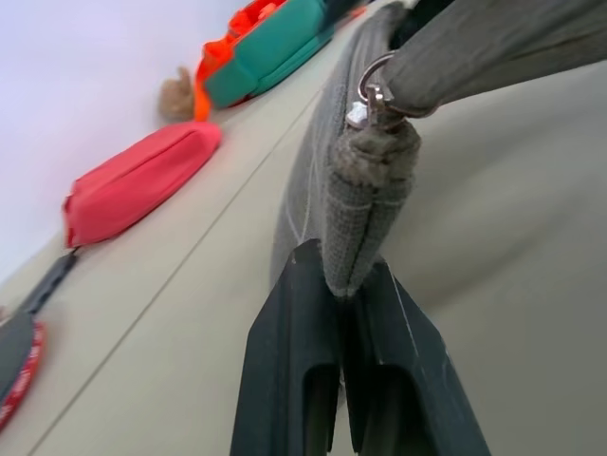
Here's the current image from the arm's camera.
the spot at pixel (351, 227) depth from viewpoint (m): 0.06
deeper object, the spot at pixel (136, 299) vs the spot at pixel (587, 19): spot at pixel (136, 299)
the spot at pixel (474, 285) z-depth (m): 0.14
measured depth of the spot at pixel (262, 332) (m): 0.06
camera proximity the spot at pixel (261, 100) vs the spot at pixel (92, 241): spot at pixel (92, 241)
